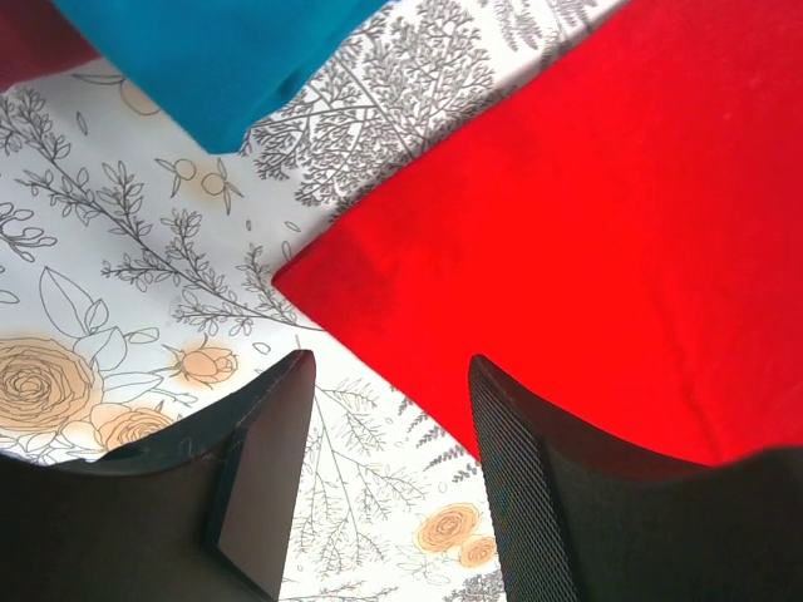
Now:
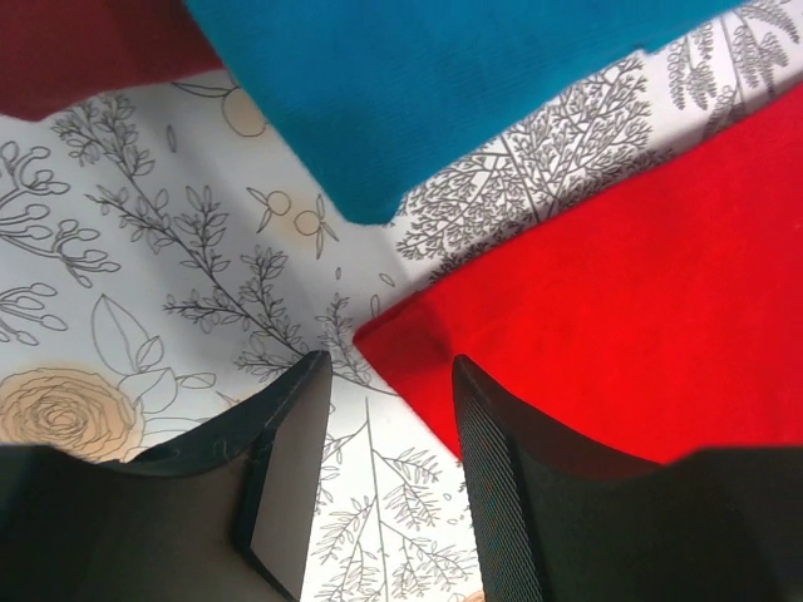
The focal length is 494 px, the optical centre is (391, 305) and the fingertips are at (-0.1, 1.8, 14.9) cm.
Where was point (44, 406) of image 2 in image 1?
[10, 375]
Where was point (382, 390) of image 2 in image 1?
[308, 327]
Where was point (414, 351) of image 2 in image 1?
[329, 288]
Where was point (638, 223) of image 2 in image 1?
[500, 152]
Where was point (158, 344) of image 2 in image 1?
[102, 306]
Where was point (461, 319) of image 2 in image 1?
[363, 253]
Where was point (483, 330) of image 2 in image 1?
[386, 261]
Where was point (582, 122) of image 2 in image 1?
[433, 71]
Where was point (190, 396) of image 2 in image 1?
[138, 351]
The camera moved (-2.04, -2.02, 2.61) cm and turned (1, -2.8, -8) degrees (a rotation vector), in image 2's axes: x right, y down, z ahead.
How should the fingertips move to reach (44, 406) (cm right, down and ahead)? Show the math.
Same point in image 1: (10, 375)
Lens distortion: small
Corrected for the turn = (10, 375) rotated by (-1, 2.8, 8) degrees = (40, 331)
Disparity in y = 331 − 406 = -75 px
Pixels from centre = 331 − 305 = 26 px
Depth = (focal length × move down − pixels from centre × move ahead) / disparity = (494 × (-2.02) − 26 × 2.61) / (-75) = (-997.88 − 67.86) / (-75) = -1065.74 / (-75) = 14.2 cm
Right of the camera ≈ -10.1 cm
Down from the camera ≈ 3.0 cm
From the fingertips = (right, down, depth) − fingertips = (-10.1, 3.0, 14.2) − (-0.1, 1.8, 14.9) = (-10.0, 1.2, -0.7) cm
Is that point where the fingertips would close? no
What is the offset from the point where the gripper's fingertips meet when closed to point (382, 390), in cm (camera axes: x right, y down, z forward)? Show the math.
Same point in image 1: (308, 327)
Lens distortion: small
Corrected for the turn = (308, 327) rotated by (-1, 2.8, 8) degrees = (330, 325)
Disparity in y = 325 − 390 = -65 px
Pixels from centre = 325 − 305 = 20 px
Depth = (focal length × move down − pixels from centre × move ahead) / disparity = (494 × (-2.02) − 20 × 2.61) / (-65) = (-997.88 − 52.2) / (-65) = -1050.08 / (-65) = 16.2 cm
Right of the camera = (x − centre x) × depth / focal length = (382 − 391) × 16.2 / 494 = -0.3 cm
Down from the camera = (y − centre y) × depth / focal length = (390 − 305) × 16.2 / 494 = 2.8 cm
From the fingertips = (right, down, depth) − fingertips = (-0.3, 2.8, 16.2) − (-0.1, 1.8, 14.9) = (-0.2, 1.0, 1.3) cm
Is that point where the fingertips would close? maybe
